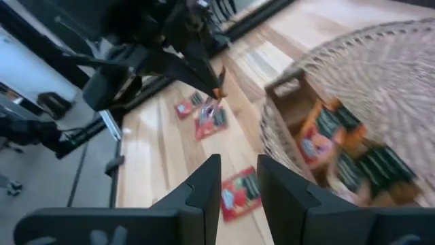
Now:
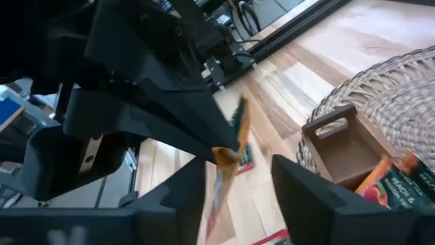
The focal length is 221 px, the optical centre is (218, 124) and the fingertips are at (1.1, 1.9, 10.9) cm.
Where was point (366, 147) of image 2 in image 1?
[310, 100]
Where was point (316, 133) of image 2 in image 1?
[275, 90]
